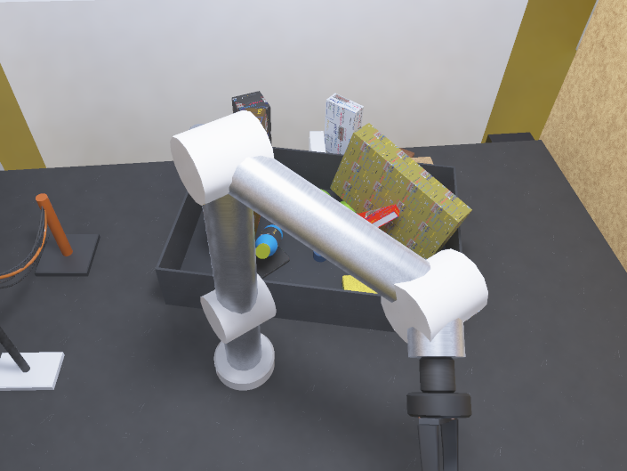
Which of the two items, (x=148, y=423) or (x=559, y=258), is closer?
(x=148, y=423)

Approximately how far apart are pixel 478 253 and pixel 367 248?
0.717 m

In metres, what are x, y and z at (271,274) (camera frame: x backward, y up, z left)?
(-1.202, -0.086, 0.092)

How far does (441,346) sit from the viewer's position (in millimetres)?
611

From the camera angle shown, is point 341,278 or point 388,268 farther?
point 341,278

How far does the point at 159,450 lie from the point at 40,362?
0.294m

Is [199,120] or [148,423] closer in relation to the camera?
[148,423]

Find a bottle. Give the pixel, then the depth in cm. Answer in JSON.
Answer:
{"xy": [268, 241], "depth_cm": 114.5}

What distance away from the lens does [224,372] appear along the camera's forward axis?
101.0cm

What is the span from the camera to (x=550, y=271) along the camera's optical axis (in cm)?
123.8

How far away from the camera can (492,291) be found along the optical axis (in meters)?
1.194

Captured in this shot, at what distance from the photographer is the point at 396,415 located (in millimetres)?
1002

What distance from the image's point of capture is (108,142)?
5.886ft

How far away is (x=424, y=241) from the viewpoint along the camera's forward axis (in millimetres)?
1146

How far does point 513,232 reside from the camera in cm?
131.3

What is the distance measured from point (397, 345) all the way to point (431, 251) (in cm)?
21.1

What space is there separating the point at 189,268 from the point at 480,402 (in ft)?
2.172

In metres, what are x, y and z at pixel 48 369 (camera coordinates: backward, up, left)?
(-1.024, -0.250, 0.494)

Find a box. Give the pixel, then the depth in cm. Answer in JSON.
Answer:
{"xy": [341, 123], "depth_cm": 133.8}
